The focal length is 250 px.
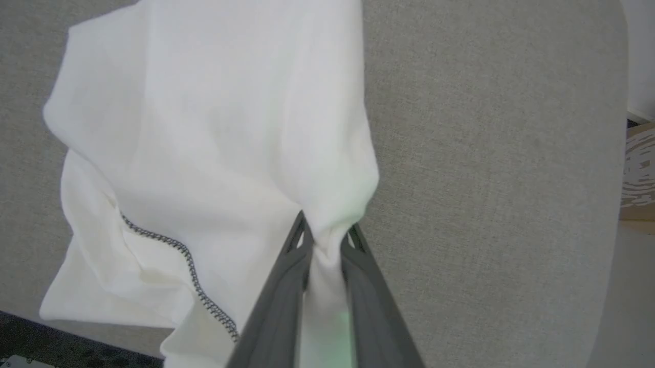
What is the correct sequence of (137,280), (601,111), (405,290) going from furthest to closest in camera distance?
(601,111) > (405,290) > (137,280)

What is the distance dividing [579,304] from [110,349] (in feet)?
1.185

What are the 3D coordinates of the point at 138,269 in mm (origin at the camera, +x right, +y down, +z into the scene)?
(-98, 45, 129)

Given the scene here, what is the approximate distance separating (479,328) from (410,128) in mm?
162

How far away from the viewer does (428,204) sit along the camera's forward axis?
18.6 cm

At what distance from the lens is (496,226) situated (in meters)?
0.193

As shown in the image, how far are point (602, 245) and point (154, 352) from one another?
0.364 metres

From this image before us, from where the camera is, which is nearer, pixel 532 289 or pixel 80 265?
pixel 80 265

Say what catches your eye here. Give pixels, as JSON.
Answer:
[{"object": "garment", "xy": [204, 153]}]

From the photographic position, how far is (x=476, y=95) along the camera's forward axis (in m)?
0.198

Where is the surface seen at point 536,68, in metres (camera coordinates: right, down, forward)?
(0.184, -0.101, 0.213)

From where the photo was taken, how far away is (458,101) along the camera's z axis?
195mm

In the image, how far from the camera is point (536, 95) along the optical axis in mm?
209

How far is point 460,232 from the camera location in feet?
0.618

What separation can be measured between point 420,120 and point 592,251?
193 millimetres

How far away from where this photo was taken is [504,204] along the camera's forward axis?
0.639ft

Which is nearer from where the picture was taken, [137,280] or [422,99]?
[137,280]

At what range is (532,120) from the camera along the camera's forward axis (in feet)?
0.675
